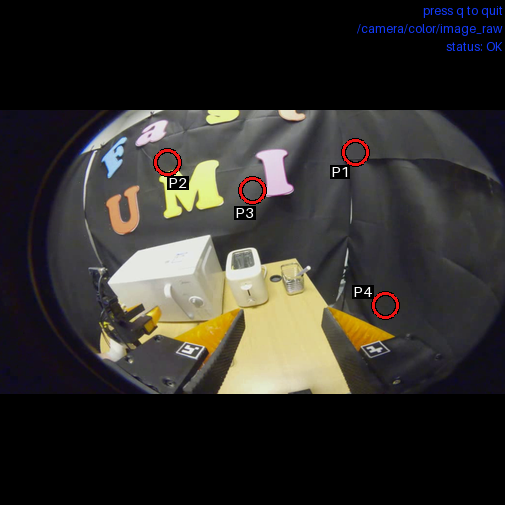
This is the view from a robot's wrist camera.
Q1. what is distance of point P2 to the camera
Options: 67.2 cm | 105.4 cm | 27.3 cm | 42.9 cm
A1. 67.2 cm

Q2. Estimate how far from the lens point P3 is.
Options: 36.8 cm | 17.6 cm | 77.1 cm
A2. 77.1 cm

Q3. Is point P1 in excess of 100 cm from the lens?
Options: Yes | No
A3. No

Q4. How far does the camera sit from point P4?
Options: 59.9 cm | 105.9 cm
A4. 59.9 cm

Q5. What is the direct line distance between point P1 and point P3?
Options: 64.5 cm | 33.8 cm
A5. 64.5 cm

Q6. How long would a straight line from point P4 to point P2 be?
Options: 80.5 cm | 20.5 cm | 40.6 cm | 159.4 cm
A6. 159.4 cm

